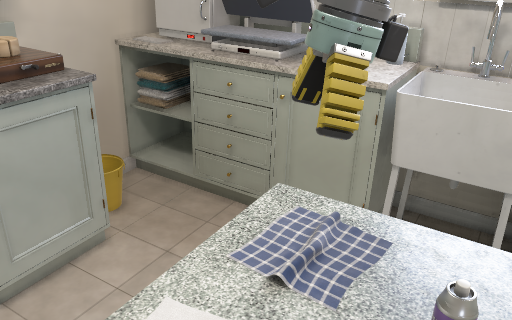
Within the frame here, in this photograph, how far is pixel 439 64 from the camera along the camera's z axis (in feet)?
7.599

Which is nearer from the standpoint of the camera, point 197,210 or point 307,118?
point 307,118

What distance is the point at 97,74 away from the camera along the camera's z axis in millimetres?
2644

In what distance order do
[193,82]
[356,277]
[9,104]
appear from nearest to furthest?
[356,277], [9,104], [193,82]

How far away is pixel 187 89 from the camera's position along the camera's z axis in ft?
9.618

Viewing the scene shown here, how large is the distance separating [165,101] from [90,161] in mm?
855

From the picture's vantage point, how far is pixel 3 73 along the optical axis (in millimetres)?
1732

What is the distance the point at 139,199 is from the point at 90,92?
92.5 centimetres

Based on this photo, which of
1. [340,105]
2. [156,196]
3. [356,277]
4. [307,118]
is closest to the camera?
[340,105]

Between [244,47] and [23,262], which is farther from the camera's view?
[244,47]

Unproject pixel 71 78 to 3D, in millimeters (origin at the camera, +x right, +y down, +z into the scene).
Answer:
(-762, -337, 1842)

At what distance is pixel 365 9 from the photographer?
1.293 ft

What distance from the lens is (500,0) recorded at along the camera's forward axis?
1932 millimetres

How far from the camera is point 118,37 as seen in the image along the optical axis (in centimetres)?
271.1

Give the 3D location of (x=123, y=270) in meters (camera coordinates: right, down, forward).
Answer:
(-0.623, 0.519, 2.097)

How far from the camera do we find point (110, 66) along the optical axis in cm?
271.2

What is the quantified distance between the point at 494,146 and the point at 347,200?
0.736 metres

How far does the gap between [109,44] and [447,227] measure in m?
2.236

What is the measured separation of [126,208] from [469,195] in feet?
6.380

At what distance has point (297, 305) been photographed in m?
0.680

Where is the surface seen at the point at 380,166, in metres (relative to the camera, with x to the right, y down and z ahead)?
(0.614, 0.032, 2.198)

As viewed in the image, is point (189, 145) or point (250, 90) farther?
point (189, 145)

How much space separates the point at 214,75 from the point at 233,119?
0.258m
